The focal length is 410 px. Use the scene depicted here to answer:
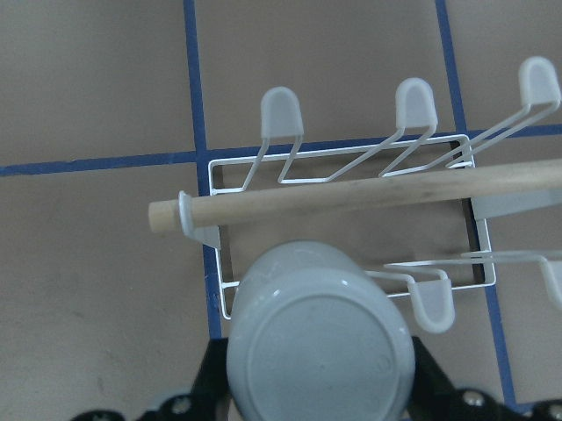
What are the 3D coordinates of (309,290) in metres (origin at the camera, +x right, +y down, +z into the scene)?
(0.008, 0.029, 0.140)

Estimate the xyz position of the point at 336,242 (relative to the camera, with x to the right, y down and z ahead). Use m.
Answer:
(0.043, 0.030, 0.347)

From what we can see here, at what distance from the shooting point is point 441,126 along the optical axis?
367mm

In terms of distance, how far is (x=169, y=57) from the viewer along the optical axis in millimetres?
364

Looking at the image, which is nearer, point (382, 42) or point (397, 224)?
point (397, 224)

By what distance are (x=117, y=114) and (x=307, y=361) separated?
29.7 cm

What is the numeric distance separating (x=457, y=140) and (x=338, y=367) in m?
0.287

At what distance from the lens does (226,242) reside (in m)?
0.342

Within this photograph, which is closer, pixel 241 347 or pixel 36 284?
pixel 241 347

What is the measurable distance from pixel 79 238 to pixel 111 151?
78 millimetres

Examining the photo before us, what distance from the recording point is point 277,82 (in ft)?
1.200

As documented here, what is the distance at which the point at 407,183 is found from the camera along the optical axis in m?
0.178

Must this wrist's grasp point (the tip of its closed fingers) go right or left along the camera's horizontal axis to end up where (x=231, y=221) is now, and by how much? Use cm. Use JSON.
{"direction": "left", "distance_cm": 3.5}

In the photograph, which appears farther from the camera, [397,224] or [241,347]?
[397,224]

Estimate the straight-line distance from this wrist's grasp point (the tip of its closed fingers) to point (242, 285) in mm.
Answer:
41

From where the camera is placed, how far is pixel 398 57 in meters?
0.376

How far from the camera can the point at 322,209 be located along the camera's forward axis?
0.586 feet

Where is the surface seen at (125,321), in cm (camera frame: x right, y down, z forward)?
(-13.1, 9.3, 33.0)

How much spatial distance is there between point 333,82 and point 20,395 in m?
0.368

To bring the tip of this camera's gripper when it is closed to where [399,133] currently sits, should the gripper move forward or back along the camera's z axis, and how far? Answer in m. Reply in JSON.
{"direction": "forward", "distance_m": 0.044}

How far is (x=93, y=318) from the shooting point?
0.329 metres

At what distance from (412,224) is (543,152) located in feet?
0.470

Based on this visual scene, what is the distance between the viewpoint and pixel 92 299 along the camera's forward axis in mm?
331

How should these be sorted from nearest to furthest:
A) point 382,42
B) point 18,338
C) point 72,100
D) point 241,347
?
point 241,347 → point 18,338 → point 72,100 → point 382,42

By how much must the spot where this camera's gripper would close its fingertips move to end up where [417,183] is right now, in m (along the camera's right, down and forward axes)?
(0.047, -0.071, 0.018)

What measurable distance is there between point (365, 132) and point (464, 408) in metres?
0.286

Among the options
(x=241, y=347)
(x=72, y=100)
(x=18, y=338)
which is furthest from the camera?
(x=72, y=100)
